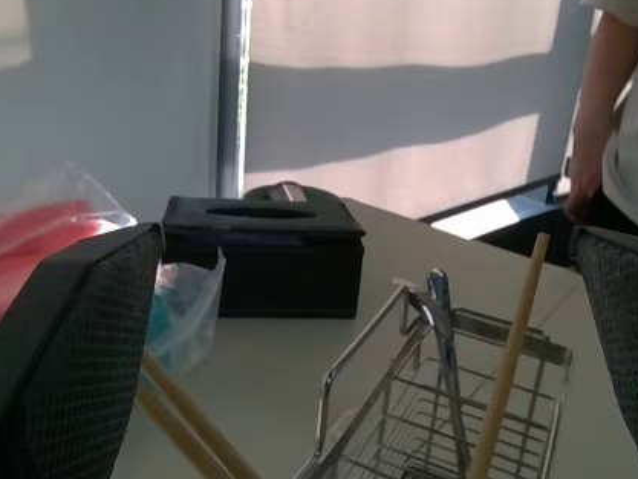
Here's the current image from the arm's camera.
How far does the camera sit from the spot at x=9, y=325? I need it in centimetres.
7 cm.
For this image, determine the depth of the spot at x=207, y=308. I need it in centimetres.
47 cm.
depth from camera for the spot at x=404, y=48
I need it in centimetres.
126 cm.
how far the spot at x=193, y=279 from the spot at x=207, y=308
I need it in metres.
0.03 m.
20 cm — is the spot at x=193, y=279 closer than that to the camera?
No.
